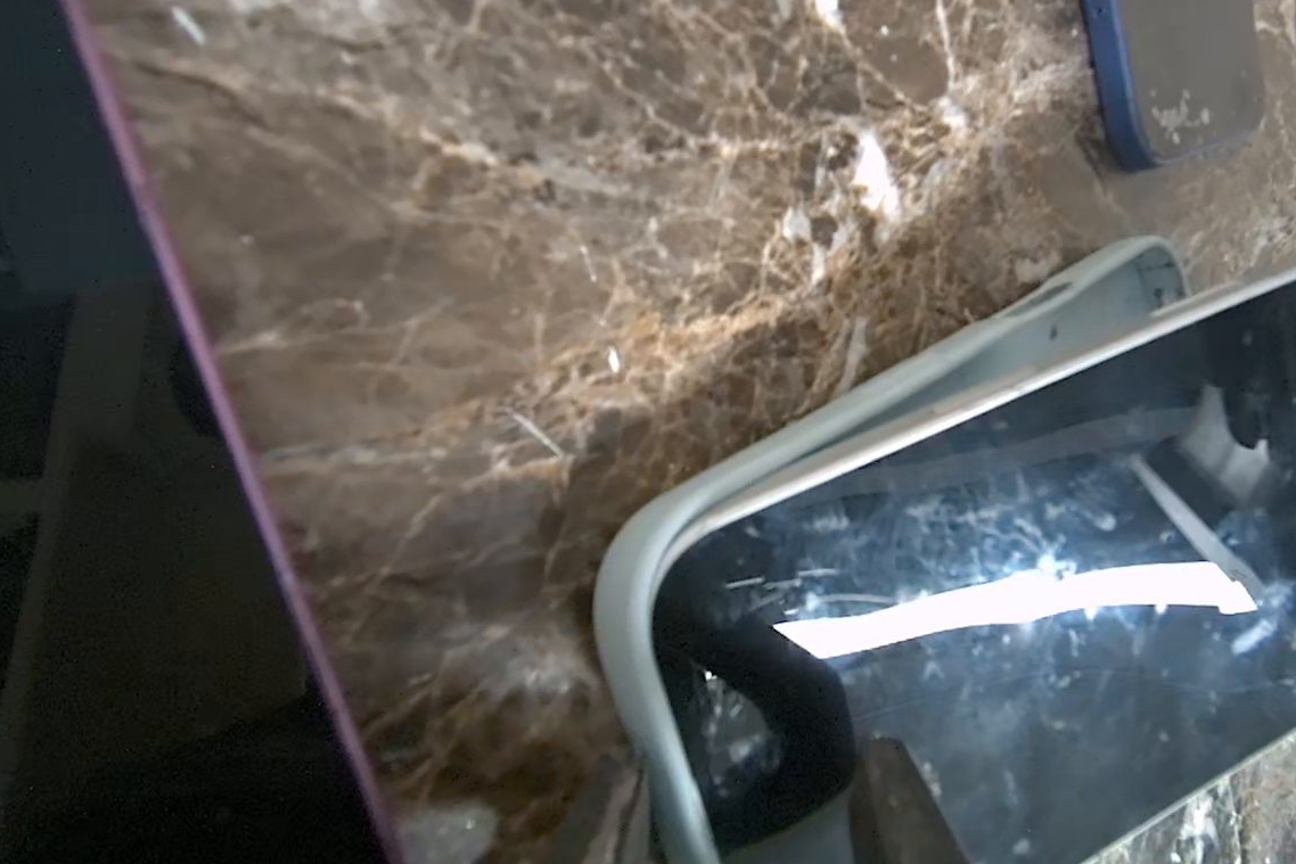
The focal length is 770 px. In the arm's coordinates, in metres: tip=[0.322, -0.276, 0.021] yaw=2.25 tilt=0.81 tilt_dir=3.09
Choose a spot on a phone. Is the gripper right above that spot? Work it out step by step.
Phone: at (1076, 581)
Spot straight below the gripper: (745, 794)
Error right in the image ≈ 0.050 m
Error up in the image ≈ 0.020 m
Image right, in the arm's axes = (cos(yaw), sin(yaw)) = (cos(2.25), sin(2.25)) = (-0.628, 0.778)
Image up, in the arm's axes = (-sin(yaw), cos(yaw)) = (-0.778, -0.628)
Move = error right × image right + error up × image up = 0.050 × (-0.628, 0.778) + 0.020 × (-0.778, -0.628) = (-0.047, 0.026) m
Goal = tip + move = (0.322, -0.276) + (-0.047, 0.026) = (0.275, -0.250) m
Length of the move = √((-0.047)² + 0.026²) = 0.054 m
Lined up (within 0.02 m)? 0.054 ≥ 0.02, so no
